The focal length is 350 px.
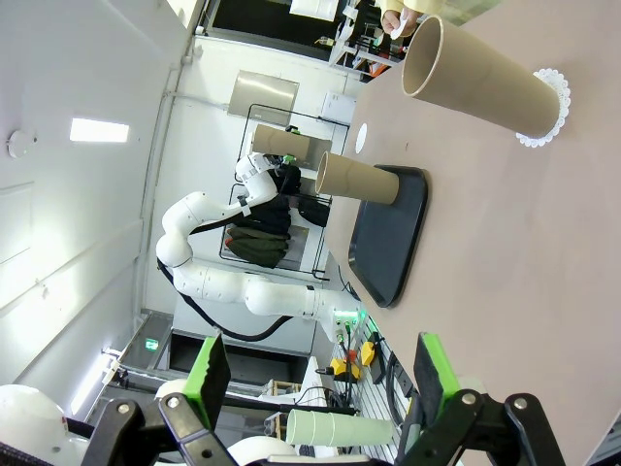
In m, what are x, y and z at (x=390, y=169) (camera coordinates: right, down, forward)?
(0.166, -0.162, 0.736)

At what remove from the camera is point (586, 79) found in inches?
9.62

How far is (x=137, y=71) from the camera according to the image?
2.819m

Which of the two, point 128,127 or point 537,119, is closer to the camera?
point 537,119

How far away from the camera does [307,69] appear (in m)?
4.085

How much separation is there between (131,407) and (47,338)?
3073mm

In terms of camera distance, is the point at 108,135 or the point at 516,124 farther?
the point at 108,135

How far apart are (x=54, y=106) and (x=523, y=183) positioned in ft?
8.613

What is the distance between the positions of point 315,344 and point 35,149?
12.946 feet

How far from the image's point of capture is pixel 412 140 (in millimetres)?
666

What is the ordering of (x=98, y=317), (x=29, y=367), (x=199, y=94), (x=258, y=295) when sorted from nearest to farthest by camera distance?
(x=258, y=295), (x=29, y=367), (x=98, y=317), (x=199, y=94)

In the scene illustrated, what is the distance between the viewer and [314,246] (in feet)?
15.323

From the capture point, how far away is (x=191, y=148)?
4113mm

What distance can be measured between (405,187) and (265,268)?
402.4 centimetres

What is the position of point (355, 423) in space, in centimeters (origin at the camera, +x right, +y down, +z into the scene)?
(10.1, 42.8, 76.5)

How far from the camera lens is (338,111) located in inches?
162.10

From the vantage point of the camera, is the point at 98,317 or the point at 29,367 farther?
the point at 98,317

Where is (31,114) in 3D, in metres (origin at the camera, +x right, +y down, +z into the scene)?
(-1.765, -0.818, 1.579)

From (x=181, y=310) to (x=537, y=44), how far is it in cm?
467.4

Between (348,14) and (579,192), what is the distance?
3.153m

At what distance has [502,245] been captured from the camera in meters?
0.364

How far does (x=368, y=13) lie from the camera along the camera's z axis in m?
2.632

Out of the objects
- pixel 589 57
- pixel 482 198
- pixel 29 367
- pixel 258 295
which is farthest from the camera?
pixel 29 367
